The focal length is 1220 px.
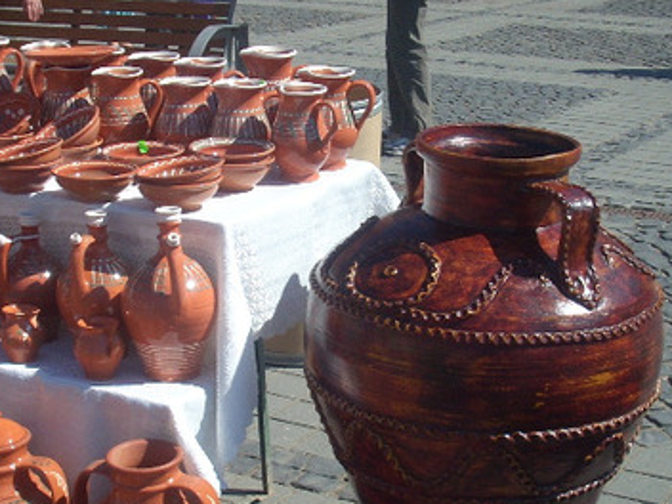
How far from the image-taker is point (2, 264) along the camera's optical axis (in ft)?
10.5

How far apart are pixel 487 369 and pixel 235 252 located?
0.90 metres

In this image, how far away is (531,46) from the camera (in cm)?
1107

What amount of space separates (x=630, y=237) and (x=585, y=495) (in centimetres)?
332

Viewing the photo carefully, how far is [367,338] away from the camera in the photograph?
8.58 feet

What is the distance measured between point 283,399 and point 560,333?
2.00m

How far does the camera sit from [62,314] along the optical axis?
10.2 ft

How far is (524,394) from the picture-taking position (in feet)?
8.24

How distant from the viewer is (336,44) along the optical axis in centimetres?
1059

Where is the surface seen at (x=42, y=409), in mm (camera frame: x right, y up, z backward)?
(-738, -397, -3056)

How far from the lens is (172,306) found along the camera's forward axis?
2.92m

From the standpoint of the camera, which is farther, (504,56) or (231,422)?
(504,56)

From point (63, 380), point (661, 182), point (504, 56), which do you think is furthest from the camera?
point (504, 56)

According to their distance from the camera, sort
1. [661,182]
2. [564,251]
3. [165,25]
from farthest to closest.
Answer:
1. [661,182]
2. [165,25]
3. [564,251]

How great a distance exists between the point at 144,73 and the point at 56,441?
4.49 ft

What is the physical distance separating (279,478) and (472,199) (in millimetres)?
1470

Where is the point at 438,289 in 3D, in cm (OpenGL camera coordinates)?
(21, -8, -255)

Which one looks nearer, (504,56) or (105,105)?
(105,105)

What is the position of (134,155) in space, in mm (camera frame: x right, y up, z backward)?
(-579, 277, -3497)

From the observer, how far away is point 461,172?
2.64m

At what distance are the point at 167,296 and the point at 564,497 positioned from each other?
1.03 m

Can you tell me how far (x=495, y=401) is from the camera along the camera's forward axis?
2516 mm

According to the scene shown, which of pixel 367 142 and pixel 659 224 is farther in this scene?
pixel 659 224
